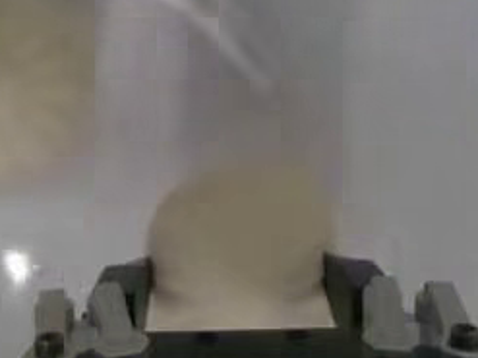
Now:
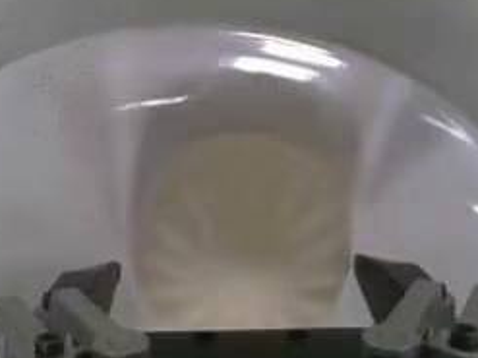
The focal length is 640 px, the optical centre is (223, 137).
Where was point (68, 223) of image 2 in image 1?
out of view
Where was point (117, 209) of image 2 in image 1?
out of view
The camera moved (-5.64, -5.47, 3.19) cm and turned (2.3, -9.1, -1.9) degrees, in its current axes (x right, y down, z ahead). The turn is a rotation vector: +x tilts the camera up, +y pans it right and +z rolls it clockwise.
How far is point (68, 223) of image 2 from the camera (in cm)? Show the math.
Same point in image 1: out of view, so can't triangulate
Estimated depth ≈ 24.1 cm
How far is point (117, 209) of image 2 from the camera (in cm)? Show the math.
Same point in image 1: out of view, so can't triangulate
Estimated depth ≈ 24.3 cm
